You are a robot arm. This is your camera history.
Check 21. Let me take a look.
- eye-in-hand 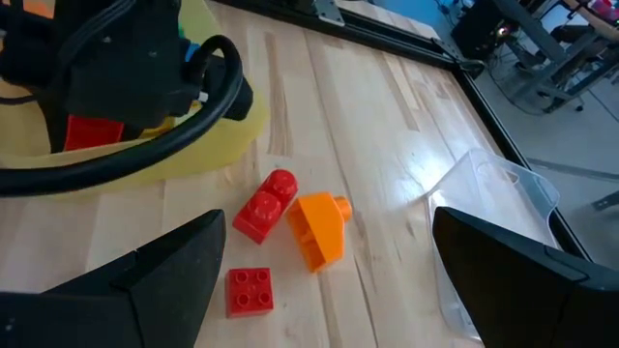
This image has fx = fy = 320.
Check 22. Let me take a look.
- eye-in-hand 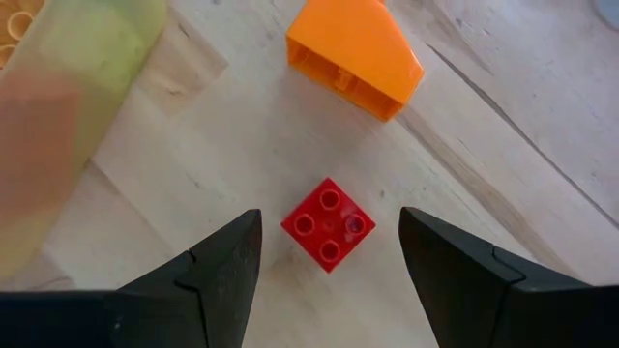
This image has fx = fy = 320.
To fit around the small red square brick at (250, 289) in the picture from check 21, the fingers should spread 0.035 m.
